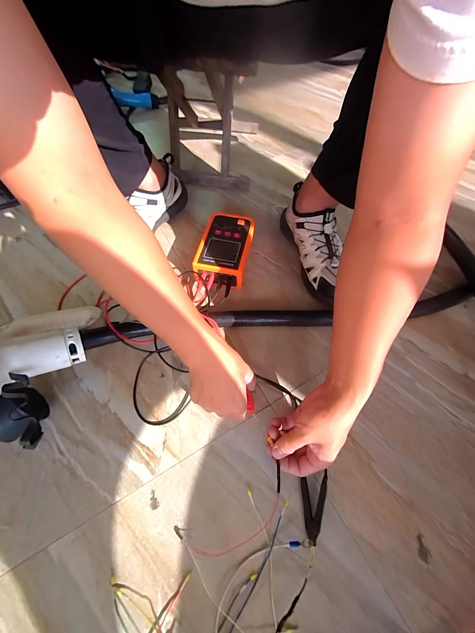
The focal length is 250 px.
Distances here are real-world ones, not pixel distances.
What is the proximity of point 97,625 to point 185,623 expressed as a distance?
0.10 meters

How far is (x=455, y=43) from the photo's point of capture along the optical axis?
153 millimetres

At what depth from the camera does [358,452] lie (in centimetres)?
38.5

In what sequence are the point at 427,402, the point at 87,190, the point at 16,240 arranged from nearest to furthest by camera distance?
the point at 87,190 → the point at 427,402 → the point at 16,240

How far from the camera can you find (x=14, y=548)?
12.91 inches

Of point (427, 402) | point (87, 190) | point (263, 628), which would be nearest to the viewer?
point (87, 190)

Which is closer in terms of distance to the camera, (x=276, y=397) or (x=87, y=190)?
(x=87, y=190)

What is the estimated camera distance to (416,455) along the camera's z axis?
0.39 m

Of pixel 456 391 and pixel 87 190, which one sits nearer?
pixel 87 190

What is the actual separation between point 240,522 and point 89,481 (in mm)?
222

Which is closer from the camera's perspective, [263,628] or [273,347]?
[263,628]

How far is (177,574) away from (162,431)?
0.559 ft

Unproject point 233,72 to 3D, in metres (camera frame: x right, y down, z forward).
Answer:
(-0.007, -0.449, 0.462)

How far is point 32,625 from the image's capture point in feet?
0.97

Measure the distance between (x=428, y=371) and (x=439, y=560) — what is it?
26.7 cm

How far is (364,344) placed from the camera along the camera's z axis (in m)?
0.29

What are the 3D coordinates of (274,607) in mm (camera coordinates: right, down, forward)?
(44, 346, 299)

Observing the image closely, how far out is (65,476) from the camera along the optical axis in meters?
0.37

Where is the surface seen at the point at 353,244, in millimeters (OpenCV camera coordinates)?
(137, -86, 298)

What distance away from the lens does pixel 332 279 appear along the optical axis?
18.50 inches

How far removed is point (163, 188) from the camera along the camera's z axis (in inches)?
21.35

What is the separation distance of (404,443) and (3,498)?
0.60m

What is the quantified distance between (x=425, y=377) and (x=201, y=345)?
16.19 inches
